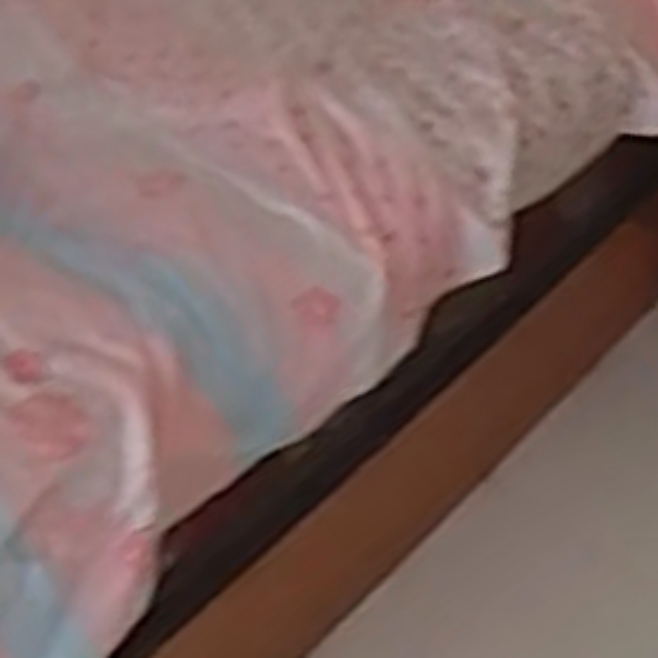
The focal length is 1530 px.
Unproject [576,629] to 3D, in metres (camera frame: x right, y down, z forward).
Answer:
(0.271, 0.327, 1.711)

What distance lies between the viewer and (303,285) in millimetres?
1296

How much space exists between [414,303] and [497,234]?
10.2cm

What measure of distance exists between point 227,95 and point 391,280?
0.252 metres

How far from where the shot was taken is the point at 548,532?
67.60 inches

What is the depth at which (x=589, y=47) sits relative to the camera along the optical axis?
145.0 centimetres

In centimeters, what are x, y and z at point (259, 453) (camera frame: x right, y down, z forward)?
(-5.8, 10.3, 130.4)

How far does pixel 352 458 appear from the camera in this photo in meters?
1.435

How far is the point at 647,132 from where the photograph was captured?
1534mm

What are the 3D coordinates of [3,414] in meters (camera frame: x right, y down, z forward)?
(-0.247, 0.064, 1.192)

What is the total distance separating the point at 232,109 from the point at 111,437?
14.44 inches

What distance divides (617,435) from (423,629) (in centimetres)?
30.4

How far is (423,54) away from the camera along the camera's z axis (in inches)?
56.35

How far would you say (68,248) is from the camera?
130.7 centimetres

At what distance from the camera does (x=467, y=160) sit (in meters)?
1.362

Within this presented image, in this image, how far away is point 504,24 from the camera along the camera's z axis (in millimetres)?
1445

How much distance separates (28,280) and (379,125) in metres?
0.343
